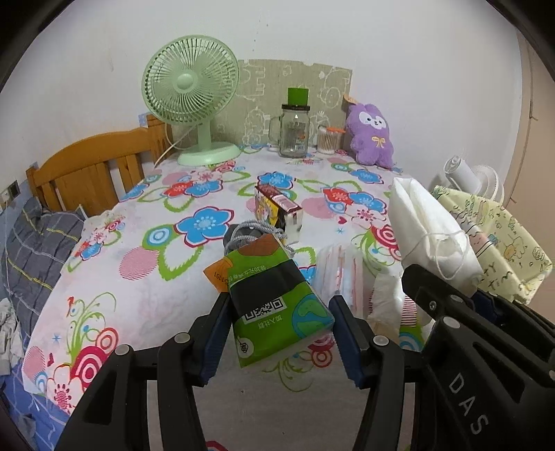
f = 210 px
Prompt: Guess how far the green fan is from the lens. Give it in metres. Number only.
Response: 0.315

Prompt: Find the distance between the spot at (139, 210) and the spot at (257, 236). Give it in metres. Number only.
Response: 0.241

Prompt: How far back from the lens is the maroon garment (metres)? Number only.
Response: Can't see any maroon garment

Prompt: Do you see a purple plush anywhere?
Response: Yes

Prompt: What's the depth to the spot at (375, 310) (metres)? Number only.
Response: 0.170

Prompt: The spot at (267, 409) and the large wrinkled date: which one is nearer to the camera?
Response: No large wrinkled date in view

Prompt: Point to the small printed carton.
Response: (278, 207)

